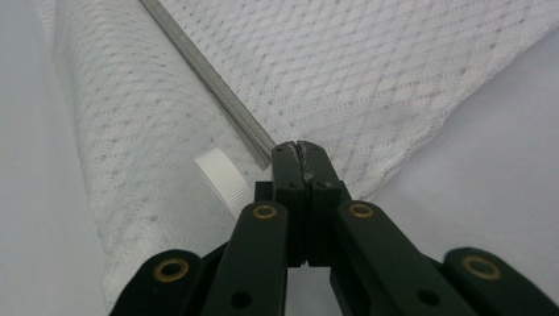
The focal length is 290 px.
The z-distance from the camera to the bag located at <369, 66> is 109 mm.
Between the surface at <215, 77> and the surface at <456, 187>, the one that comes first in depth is the surface at <456, 187>.
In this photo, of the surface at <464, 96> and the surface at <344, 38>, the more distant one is the surface at <344, 38>.
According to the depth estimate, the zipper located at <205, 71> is 134 mm from the camera.
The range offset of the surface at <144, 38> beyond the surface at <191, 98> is 32 mm.
